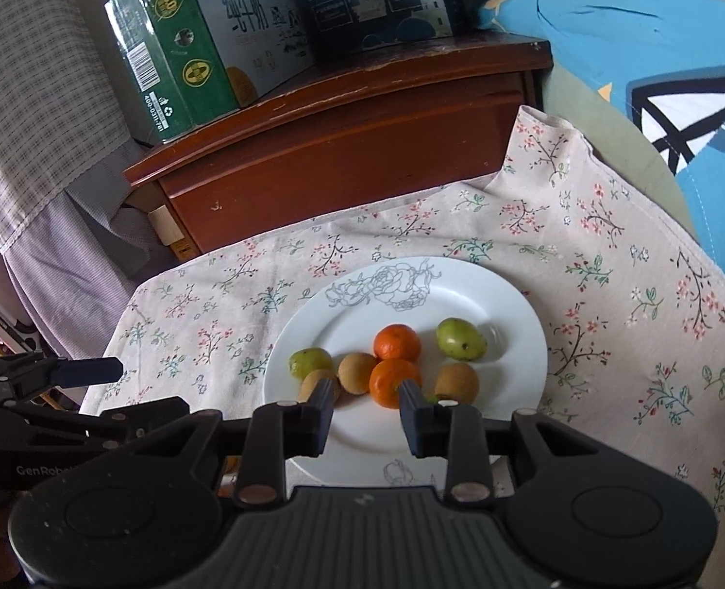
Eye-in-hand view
How far is pixel x=493, y=134 located from pixel x=293, y=346? [millimeters]
295 mm
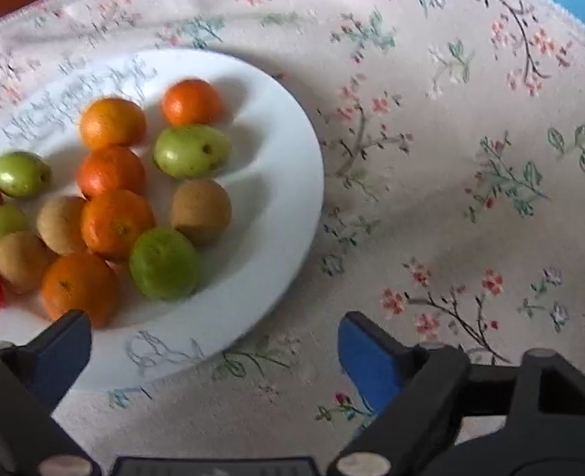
How far is pixel x=309, y=203 located from pixel x=475, y=178? [millimeters]
82 mm
